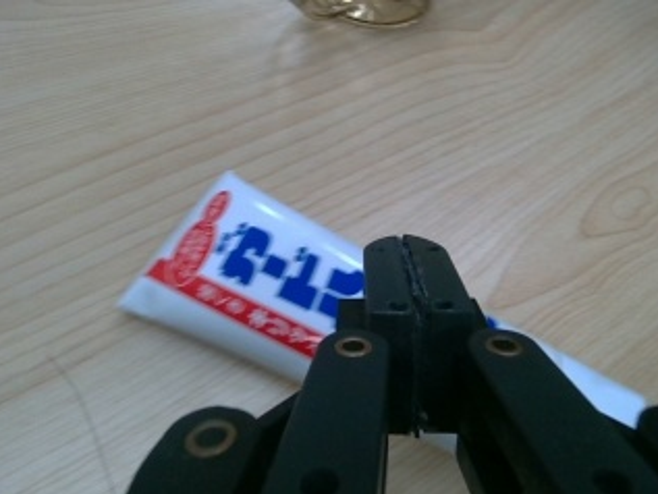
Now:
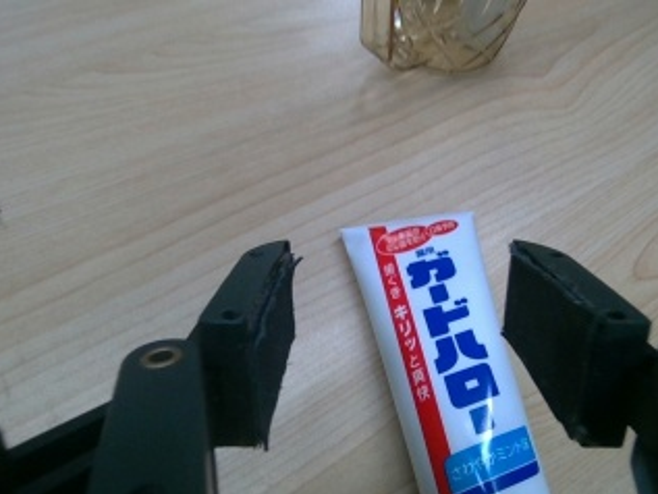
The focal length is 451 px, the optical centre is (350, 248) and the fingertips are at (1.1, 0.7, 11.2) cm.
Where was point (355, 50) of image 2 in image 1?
[273, 2]
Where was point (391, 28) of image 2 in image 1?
out of view
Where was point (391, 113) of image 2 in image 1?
[310, 65]
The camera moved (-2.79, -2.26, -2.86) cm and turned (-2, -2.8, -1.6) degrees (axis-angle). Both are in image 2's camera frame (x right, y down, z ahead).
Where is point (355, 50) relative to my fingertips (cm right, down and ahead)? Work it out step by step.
Match in image 1: (273, 2)
Lens distortion: small
With the camera's turn undone = (273, 2) rotated by (2, 2.8, 1.6) degrees = (301, -19)
Shift in y = -19 - 50 = -69 px
Pixels from centre = -19 - 248 = -267 px
Depth = (focal length * move down - pixels from centre * move ahead) / shift = (451 * (-2.26) - (-267) * (-2.86)) / (-69) = (-1019.26 - 763.62) / (-69) = -1782.88 / (-69) = 25.8 cm
Right of the camera = (x - centre x) * depth / focal length = (355 - 350) * 25.8 / 451 = 0.3 cm
Down from the camera = (y - centre y) * depth / focal length = (50 - 248) * 25.8 / 451 = -11.3 cm
Offset = (right, down, depth) - fingertips = (0.3, -11.3, 25.8) - (1.1, 0.7, 11.2) = (-0.8, -12.0, 14.6) cm
Is that point where the fingertips would close? no
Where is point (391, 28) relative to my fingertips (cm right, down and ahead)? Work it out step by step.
Match in image 1: out of view, so can't triangulate
Depth: about 22.3 cm
Right of the camera = (x - centre x) * depth / focal length = (391 - 350) * 22.3 / 451 = 2.0 cm
Down from the camera = (y - centre y) * depth / focal length = (28 - 248) * 22.3 / 451 = -10.9 cm
Offset = (right, down, depth) - fingertips = (2.0, -10.9, 22.3) - (1.1, 0.7, 11.2) = (0.9, -11.6, 11.1) cm
Is that point where the fingertips would close? no
